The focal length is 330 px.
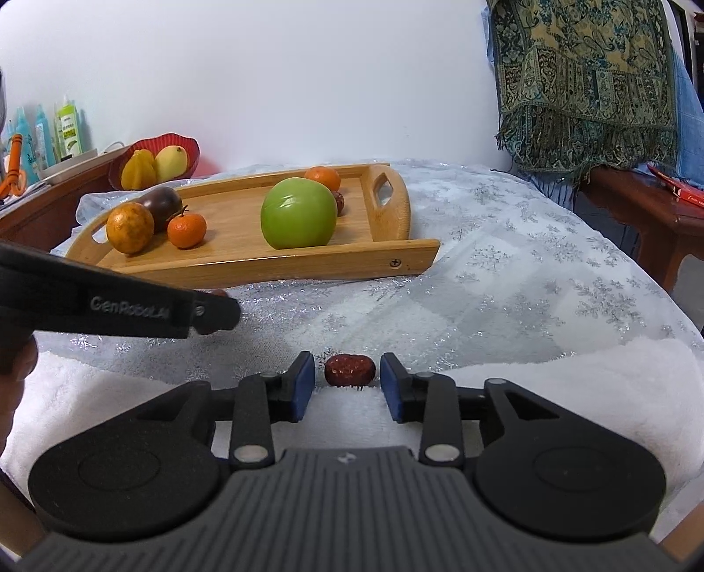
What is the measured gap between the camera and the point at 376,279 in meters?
0.239

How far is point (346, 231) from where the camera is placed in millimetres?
290

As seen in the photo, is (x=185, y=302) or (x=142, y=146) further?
(x=142, y=146)

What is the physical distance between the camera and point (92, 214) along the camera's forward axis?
46.6 cm

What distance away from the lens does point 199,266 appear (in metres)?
0.224

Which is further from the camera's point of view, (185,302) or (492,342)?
(492,342)

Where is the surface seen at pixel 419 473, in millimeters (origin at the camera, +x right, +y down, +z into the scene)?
(13, 35, 51)

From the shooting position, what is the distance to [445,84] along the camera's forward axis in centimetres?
64.1

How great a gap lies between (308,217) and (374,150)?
0.581 m

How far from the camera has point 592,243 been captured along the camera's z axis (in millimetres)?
291

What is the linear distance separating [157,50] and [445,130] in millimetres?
773

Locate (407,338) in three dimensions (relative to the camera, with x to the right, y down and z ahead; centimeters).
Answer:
(3.5, 3.4, 19.0)

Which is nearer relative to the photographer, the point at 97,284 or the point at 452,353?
the point at 97,284

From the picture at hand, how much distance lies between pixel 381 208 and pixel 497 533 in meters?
0.284

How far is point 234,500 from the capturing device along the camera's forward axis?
42 millimetres

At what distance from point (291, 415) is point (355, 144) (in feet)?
2.414

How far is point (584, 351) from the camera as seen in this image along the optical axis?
16.5 cm
